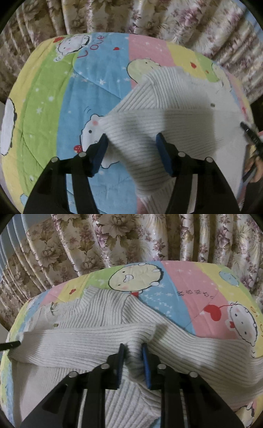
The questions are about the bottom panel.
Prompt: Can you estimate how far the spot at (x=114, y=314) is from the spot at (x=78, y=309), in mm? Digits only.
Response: 96

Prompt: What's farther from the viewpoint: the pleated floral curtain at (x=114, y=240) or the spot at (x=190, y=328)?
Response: pleated floral curtain at (x=114, y=240)

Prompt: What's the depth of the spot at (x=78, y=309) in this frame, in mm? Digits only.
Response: 205

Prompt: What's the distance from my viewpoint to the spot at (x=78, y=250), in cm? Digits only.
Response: 41.9

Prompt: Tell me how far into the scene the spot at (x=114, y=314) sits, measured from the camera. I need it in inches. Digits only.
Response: 6.6

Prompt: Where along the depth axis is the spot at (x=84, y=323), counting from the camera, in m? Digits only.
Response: 0.177

